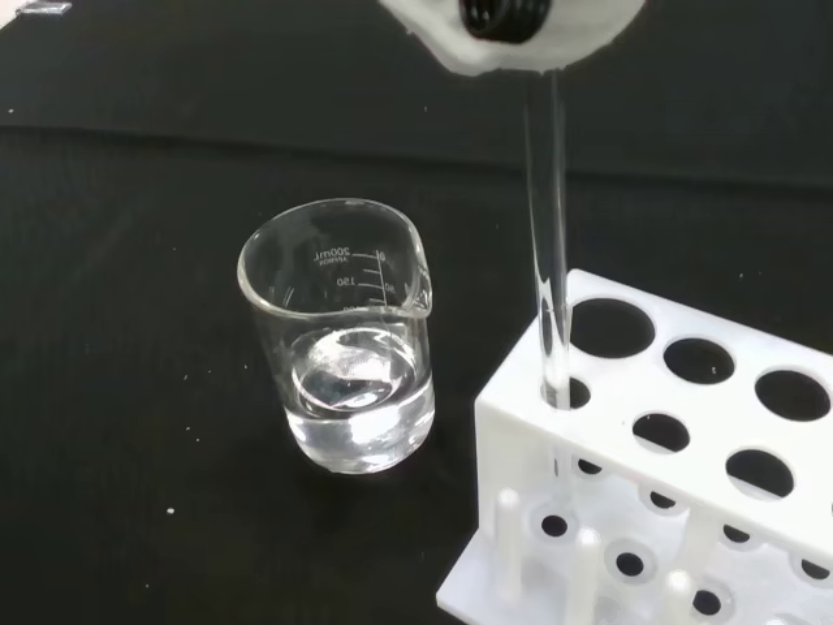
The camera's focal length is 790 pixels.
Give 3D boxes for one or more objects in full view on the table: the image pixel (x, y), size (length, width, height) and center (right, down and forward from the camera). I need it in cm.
- clear glass beaker: [339, 292]; [6.7, 6.4, 10.0]; [-2.7, 1.4, 32.3] cm

